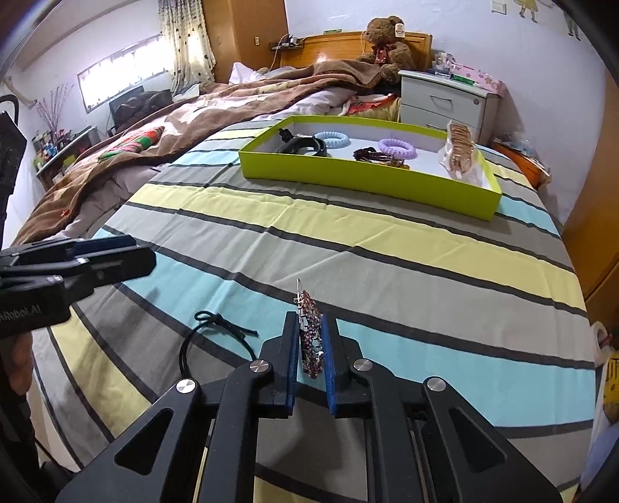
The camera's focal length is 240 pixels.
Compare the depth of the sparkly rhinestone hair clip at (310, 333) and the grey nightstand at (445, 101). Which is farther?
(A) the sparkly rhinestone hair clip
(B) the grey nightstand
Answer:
B
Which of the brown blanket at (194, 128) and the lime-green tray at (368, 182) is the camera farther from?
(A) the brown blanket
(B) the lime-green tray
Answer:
A
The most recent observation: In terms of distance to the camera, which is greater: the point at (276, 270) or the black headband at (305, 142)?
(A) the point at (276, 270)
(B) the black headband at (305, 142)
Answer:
B
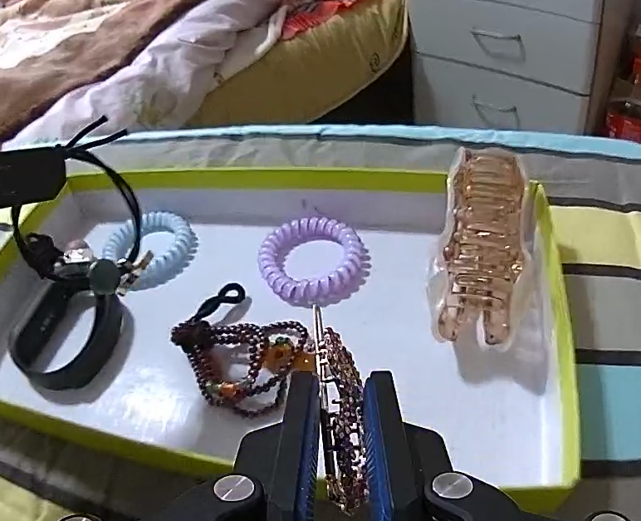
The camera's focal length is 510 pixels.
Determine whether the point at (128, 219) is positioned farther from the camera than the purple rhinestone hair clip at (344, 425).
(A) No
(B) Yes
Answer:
B
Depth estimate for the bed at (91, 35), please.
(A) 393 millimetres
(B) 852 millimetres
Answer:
B
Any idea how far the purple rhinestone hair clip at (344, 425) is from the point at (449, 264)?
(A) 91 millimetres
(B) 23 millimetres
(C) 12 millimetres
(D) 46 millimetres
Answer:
A
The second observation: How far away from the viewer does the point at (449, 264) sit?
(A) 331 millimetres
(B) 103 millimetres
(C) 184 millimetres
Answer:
C
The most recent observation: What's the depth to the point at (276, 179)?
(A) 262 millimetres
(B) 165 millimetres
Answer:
A
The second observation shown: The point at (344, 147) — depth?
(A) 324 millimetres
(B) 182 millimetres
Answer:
A
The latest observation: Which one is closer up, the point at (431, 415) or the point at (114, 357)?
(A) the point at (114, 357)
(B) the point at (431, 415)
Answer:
B
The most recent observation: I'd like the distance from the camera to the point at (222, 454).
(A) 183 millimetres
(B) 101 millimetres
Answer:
A
